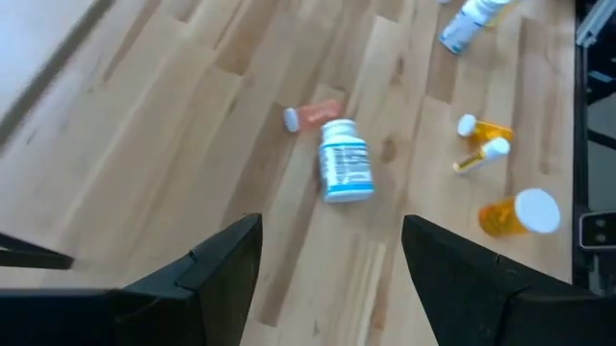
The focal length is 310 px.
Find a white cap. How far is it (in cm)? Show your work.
Location: (537, 212)
Edge pixels: (526, 189), (548, 233)
Size in pixels = sqrt((548 - 526)**2 + (233 - 189)**2) = 49 px
True size ~ 4.6 cm
Depth = focal length * true size / size in pixels = 310 * 4.6 / 49 = 29.1 cm
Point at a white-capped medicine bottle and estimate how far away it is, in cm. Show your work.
Location: (343, 149)
Edge pixels: (340, 119), (350, 201)
Size in pixels = sqrt((350 - 340)**2 + (201 - 119)**2) = 83 px
True size ~ 8.8 cm
Depth = focal length * true size / size in pixels = 310 * 8.8 / 83 = 32.9 cm
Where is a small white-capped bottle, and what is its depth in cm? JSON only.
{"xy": [495, 149], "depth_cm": 31.9}
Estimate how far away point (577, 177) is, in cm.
40.9
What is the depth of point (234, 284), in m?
0.08
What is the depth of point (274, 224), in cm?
32.6
